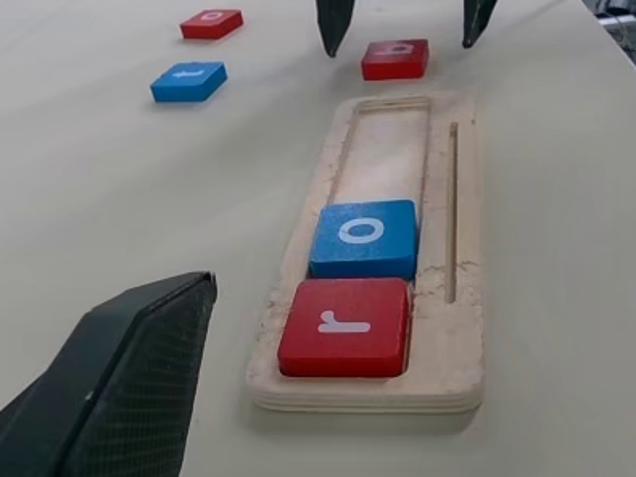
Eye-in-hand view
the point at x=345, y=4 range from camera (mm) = 343
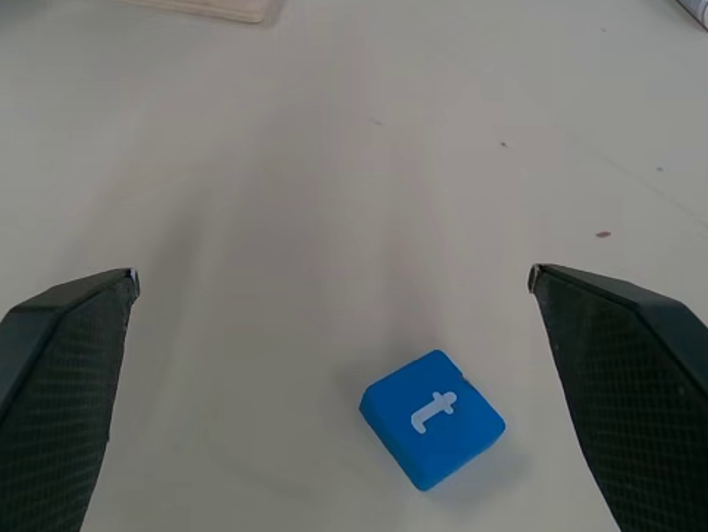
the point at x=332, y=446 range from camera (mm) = 174
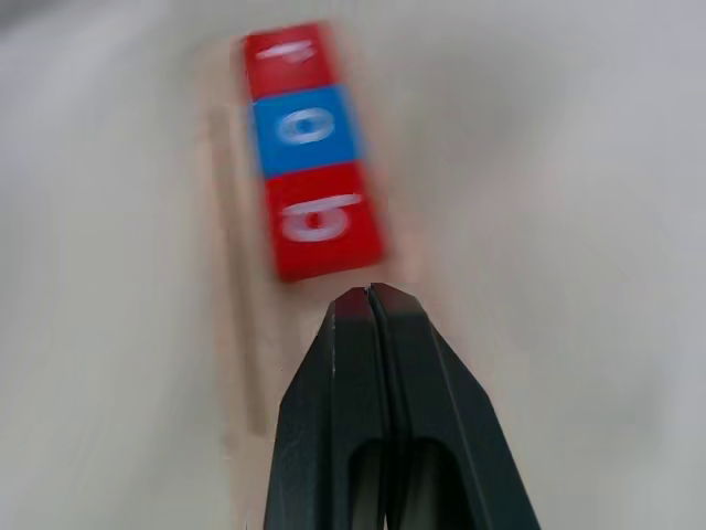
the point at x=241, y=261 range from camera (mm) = 125
